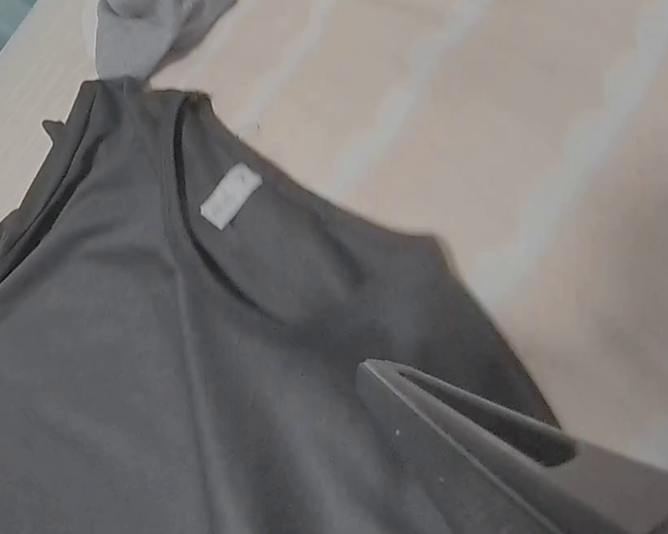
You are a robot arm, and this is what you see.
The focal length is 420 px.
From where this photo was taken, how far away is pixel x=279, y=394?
About 0.168 m.
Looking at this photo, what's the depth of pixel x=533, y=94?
It's about 0.157 m away.
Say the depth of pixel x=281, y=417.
Close to 0.165 m.
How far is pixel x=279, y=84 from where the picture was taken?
Somewhere near 0.223 m.
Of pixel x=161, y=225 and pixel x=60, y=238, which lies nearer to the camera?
Pixel x=161, y=225, by the look of it.
